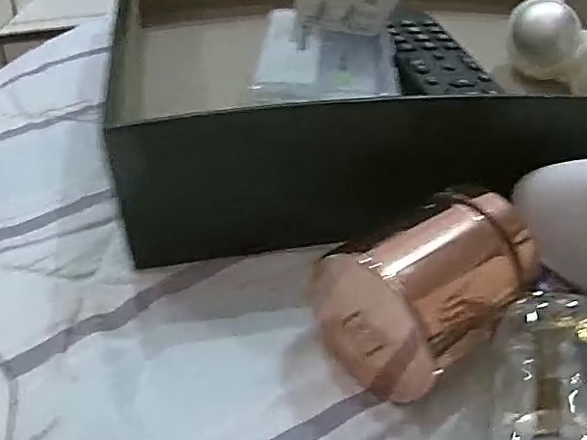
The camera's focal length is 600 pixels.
the copper cup max extent: 6.6cm
the copper cup real width: 3.8cm
distance from camera to the copper cup: 13.9cm
the dark box seen at [211, 172] distance to camera: 17.2cm
